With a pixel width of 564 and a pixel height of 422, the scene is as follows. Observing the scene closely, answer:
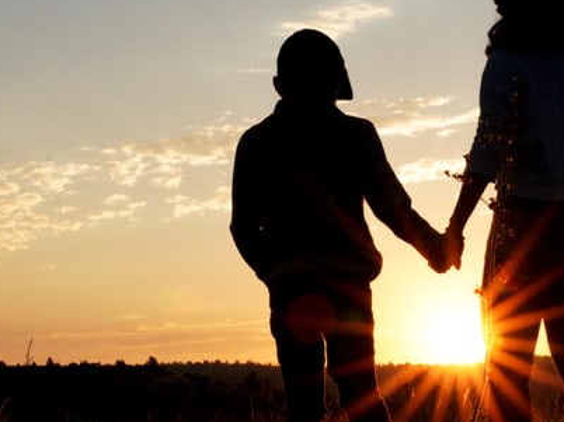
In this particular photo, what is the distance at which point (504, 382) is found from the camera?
411 cm

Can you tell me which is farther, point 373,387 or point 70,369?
point 70,369

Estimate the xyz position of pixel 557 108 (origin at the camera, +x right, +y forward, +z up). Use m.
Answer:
(1.14, 4.19, 0.43)

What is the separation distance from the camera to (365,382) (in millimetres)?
4211

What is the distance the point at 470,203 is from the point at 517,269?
1.14 feet

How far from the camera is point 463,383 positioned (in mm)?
7420

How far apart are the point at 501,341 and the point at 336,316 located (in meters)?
0.71

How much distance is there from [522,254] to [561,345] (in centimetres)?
44

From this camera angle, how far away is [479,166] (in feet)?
12.8

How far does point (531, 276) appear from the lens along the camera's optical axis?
416 cm

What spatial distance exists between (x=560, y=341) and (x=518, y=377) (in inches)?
10.6

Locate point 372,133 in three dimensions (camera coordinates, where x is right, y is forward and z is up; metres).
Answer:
(0.39, 4.37, 0.33)

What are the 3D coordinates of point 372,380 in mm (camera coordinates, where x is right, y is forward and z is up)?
(377, 4220, -711)

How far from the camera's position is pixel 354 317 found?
167 inches

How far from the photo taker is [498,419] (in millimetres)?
4029

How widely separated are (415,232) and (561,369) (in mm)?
866

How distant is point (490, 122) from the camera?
9.76ft

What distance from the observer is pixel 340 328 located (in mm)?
4213

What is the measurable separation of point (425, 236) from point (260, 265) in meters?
0.73
